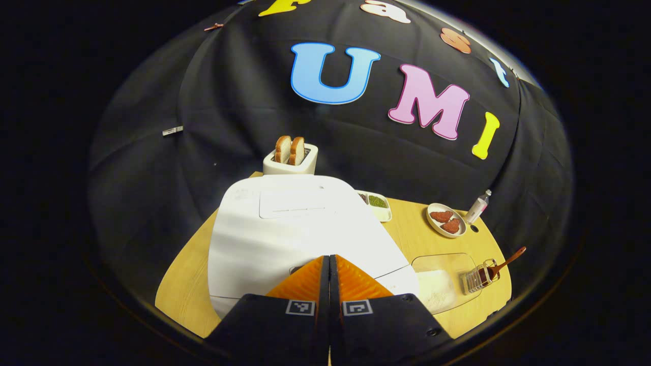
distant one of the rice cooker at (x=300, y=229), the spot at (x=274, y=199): The spot at (x=274, y=199)
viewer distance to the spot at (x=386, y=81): 448 mm
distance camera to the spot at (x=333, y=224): 215 mm
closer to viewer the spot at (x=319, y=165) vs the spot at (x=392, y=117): The spot at (x=392, y=117)
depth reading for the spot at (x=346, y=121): 551 mm
